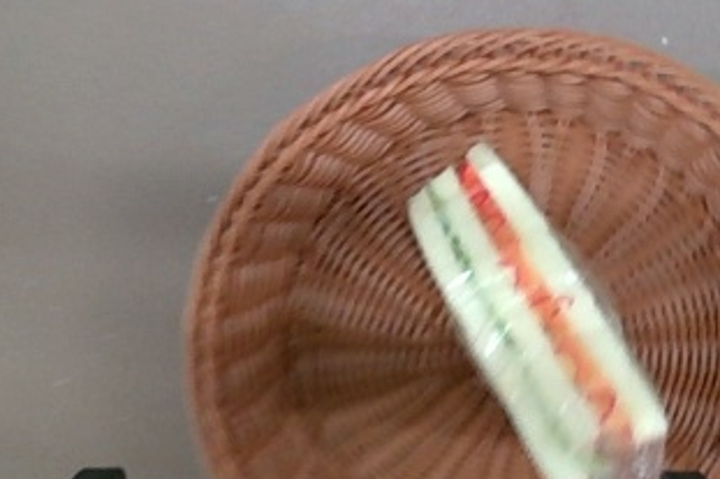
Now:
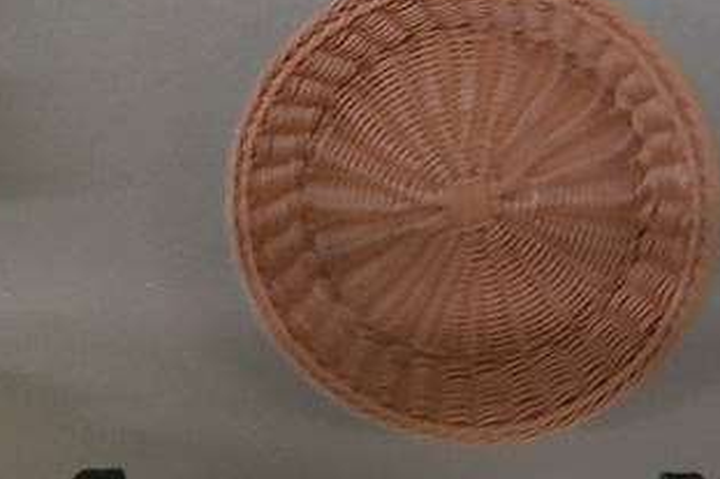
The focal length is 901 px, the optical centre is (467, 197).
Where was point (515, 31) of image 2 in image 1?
[610, 130]
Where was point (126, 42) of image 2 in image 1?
[80, 57]
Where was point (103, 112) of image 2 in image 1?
[33, 144]
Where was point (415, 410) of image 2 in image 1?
out of view
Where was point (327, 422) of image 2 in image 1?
out of view
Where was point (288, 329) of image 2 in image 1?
out of view
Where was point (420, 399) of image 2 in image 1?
out of view
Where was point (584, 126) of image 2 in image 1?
[680, 267]
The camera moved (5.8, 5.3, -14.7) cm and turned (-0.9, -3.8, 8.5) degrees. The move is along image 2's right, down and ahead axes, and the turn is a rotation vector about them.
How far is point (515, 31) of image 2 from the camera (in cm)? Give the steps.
Match in image 1: (610, 130)
Lens distortion: small
With the camera's turn undone = (610, 130) rotated by (0.9, 3.8, -8.5) degrees = (659, 90)
Disparity in x = 659 - 515 = 144 px
Pixels from centre = 659 - 467 = 192 px
Depth = (focal length * move right - pixels from centre * move ahead) / disparity = (901 * 5.8 - 192 * (-14.7)) / 144 = (5225.8 - (-2822.4)) / 144 = 8048.2 / 144 = 55.9 cm
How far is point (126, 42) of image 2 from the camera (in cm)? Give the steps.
Match in image 1: (80, 57)
Lens distortion: small
With the camera's turn undone = (80, 57) rotated by (0.9, 3.8, -8.5) degrees = (131, 99)
Disparity in y = 99 - 42 = 57 px
Pixels from centre = 99 - 197 = -98 px
Depth = (focal length * move down - pixels from centre * move ahead) / disparity = (901 * 5.3 - (-98) * (-14.7)) / 57 = (4775.3 - 1440.6) / 57 = 3334.7 / 57 = 58.5 cm
